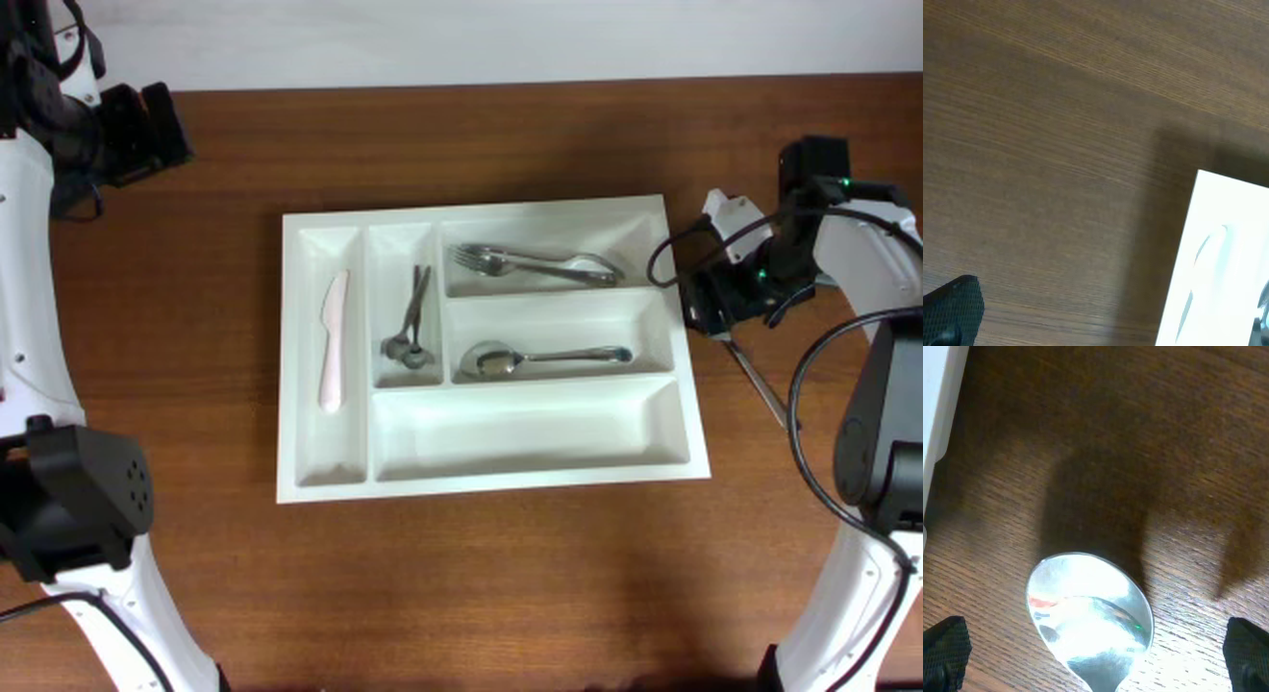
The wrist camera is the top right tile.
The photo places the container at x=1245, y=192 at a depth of 31.2 cm.
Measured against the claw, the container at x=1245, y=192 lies right.
